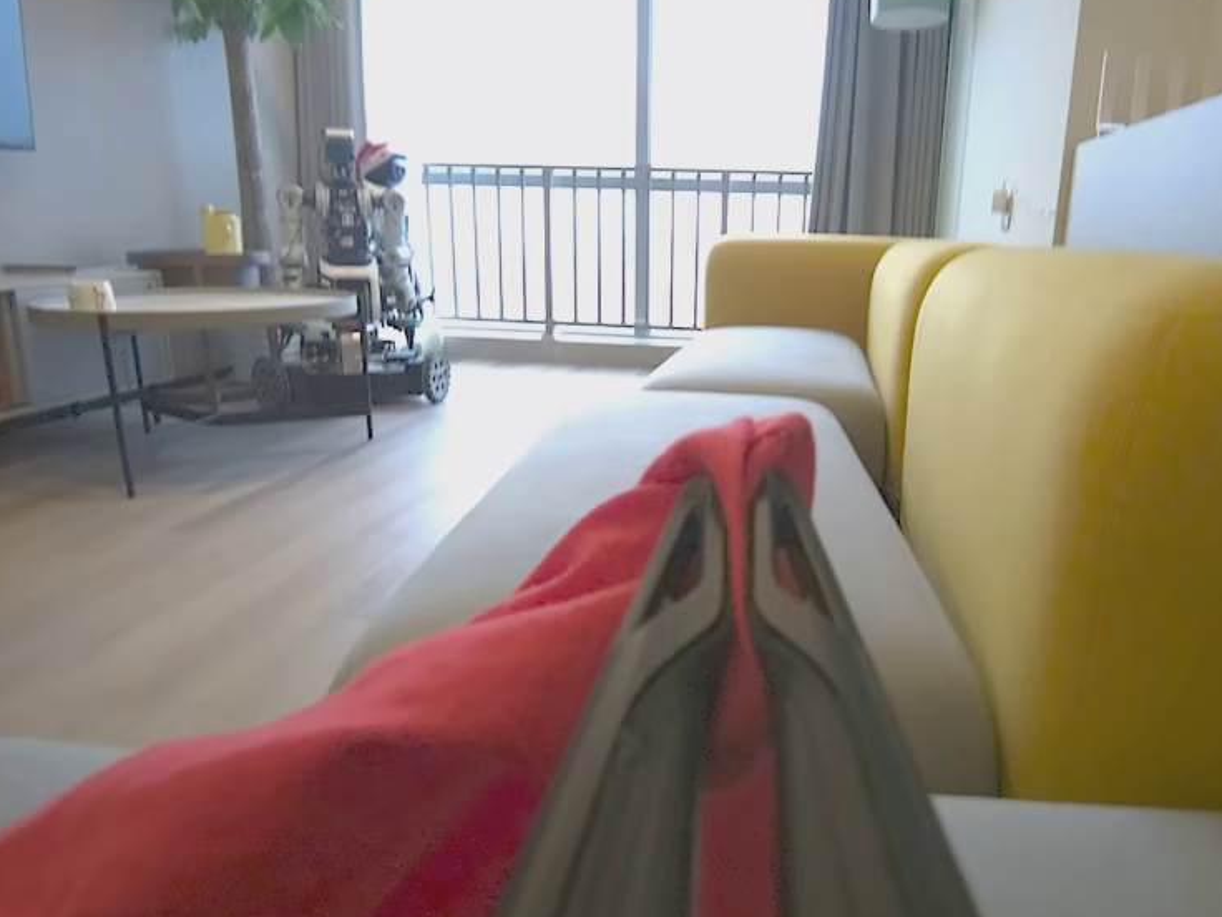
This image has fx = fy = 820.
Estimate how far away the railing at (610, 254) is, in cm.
351.4
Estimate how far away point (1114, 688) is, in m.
0.549
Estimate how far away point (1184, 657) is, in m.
0.527
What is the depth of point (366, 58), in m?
3.567
